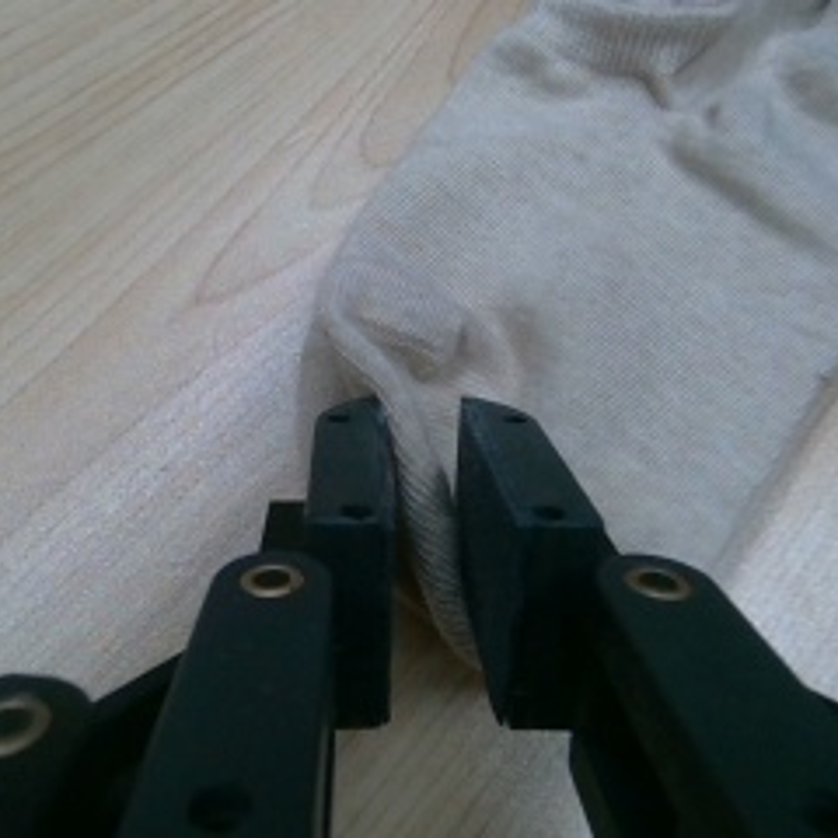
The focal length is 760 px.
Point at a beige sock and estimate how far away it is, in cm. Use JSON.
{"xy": [619, 256], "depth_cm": 12.8}
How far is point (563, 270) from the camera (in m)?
0.124
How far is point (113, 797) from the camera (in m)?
0.062
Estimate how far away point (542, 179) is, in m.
0.136
